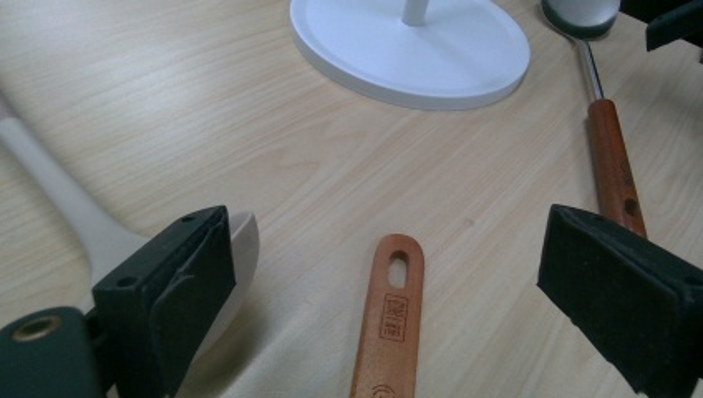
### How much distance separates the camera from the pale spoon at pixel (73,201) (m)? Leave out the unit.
0.165

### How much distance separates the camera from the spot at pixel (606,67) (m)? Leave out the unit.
0.329

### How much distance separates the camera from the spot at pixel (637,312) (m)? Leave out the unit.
0.065

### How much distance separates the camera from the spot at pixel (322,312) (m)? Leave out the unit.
0.164

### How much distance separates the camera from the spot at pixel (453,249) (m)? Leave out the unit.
0.193

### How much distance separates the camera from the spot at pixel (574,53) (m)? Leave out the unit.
0.337

